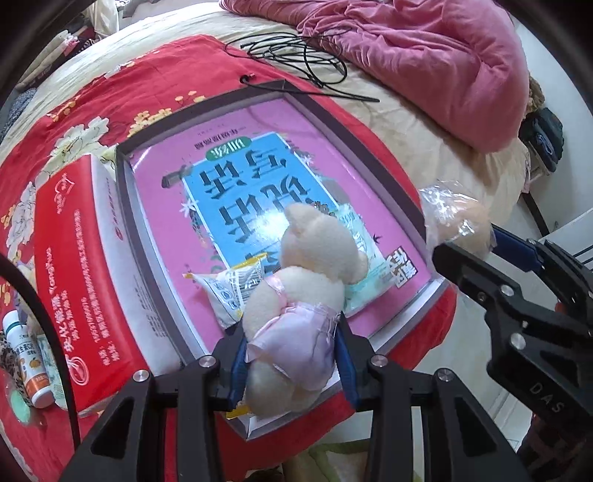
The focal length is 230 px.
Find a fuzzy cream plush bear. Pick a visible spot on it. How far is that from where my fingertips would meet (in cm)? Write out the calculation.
Where the fingertips would meet: pixel (293, 318), depth ~ 13.1 cm
Fuzzy cream plush bear: pixel (289, 317), depth ~ 8.9 cm
Forward = object depth - fingertip depth = 8.9 - 13.1 = -4.2 cm
Right of the fingertips ~ -0.2 cm
Down from the fingertips ~ -1.2 cm
Distance = sqrt(forward**2 + right**2 + down**2) = sqrt((-4.2)**2 + (-0.2)**2 + (-1.2)**2) = 4.4 cm
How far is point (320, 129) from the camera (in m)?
0.23
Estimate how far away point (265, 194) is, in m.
0.20
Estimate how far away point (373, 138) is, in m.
0.23
